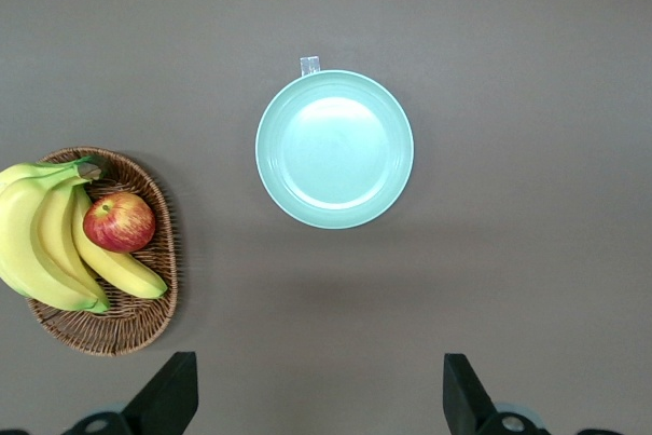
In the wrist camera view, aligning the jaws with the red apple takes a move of 0.261 meters left and 0.014 meters up.
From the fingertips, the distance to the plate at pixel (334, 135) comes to 0.404 meters.
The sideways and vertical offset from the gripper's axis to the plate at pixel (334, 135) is 0.008 meters left and 0.117 meters up.
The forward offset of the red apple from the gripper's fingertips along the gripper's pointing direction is 0.332 meters.
